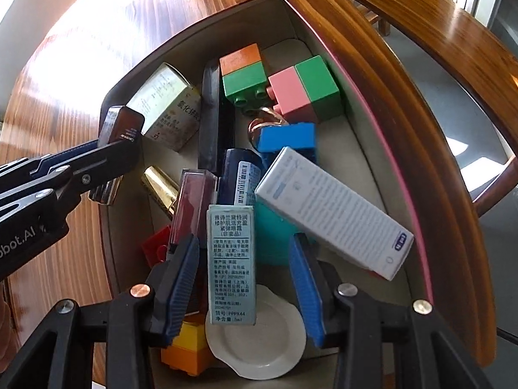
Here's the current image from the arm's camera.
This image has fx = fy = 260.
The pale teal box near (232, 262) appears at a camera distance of 125 mm.
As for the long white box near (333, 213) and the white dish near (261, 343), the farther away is the white dish.
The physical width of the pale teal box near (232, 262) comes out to 24 mm.
